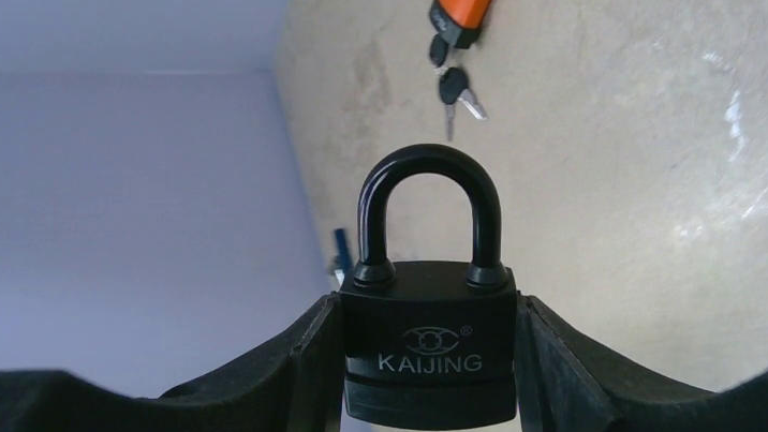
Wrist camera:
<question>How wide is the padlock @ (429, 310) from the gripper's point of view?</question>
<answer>~5 centimetres.</answer>
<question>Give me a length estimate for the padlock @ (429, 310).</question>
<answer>~9 centimetres.</answer>
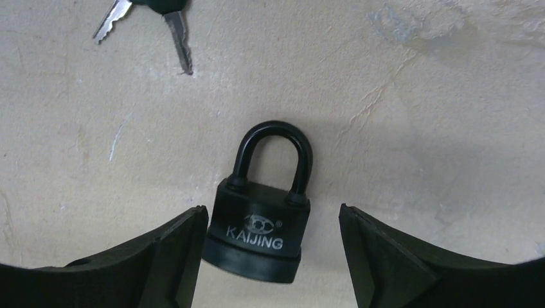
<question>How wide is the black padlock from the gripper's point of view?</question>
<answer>~5 centimetres.</answer>
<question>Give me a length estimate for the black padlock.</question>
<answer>~9 centimetres.</answer>
